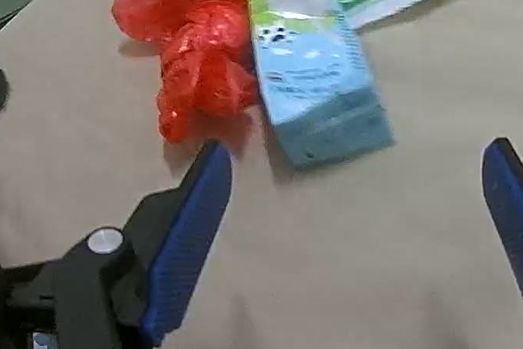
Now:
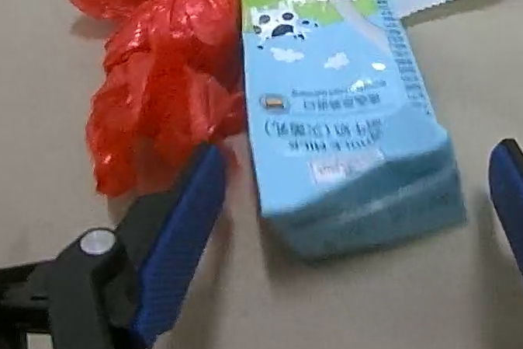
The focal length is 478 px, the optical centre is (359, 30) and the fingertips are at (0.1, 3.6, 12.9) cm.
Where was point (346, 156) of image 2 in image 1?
[317, 98]
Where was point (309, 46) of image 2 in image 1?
[295, 46]
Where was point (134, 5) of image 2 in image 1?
[173, 29]
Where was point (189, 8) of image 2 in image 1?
[219, 26]
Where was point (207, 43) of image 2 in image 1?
[232, 46]
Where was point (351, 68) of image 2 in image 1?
[322, 57]
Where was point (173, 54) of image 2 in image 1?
[213, 51]
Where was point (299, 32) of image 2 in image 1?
[289, 38]
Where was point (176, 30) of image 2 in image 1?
[212, 39]
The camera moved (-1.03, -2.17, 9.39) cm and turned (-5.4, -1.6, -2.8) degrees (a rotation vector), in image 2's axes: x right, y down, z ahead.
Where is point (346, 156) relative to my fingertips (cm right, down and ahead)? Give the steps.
In image 1: (317, 98)
Lens distortion: small
With the camera's turn undone = (317, 98) rotated by (5.4, 1.6, 2.8) degrees = (329, 51)
Parallax in y = 51 - 156 = -105 px
Pixels from centre = 51 - 30 = 21 px
Depth = (focal length × move down - pixels from centre × move ahead) / parallax = (478 × (-2.17) - 21 × 9.39) / (-105) = (-1037.26 - 197.19) / (-105) = -1234.45 / (-105) = 11.8 cm
Right of the camera = (x - centre x) × depth / focal length = (346 - 359) × 11.8 / 478 = -0.3 cm
Down from the camera = (y - centre y) × depth / focal length = (156 - 30) × 11.8 / 478 = 3.1 cm
From the fingertips = (right, down, depth) - fingertips = (-0.3, 3.1, 11.8) - (0.1, 3.6, 12.9) = (-0.4, -0.5, -1.1) cm
Between the fingers? yes
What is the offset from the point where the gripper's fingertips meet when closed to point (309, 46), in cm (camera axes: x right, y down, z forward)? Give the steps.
In image 1: (295, 46)
Lens distortion: small
With the camera's turn undone = (295, 46) rotated by (5.4, 1.6, 2.8) degrees = (309, -2)
Parallax in y = -2 - 46 = -48 px
Pixels from centre = -2 - 30 = -32 px
Depth = (focal length × move down - pixels from centre × move ahead) / parallax = (478 × (-2.17) - (-32) × 9.39) / (-48) = (-1037.26 - (-300.48)) / (-48) = -736.78 / (-48) = 15.3 cm
Right of the camera = (x - centre x) × depth / focal length = (309 - 359) × 15.3 / 478 = -1.6 cm
Down from the camera = (y - centre y) × depth / focal length = (46 - 30) × 15.3 / 478 = 0.5 cm
From the fingertips = (right, down, depth) - fingertips = (-1.6, 0.5, 15.3) - (0.1, 3.6, 12.9) = (-1.7, -3.1, 2.4) cm
Between the fingers? no
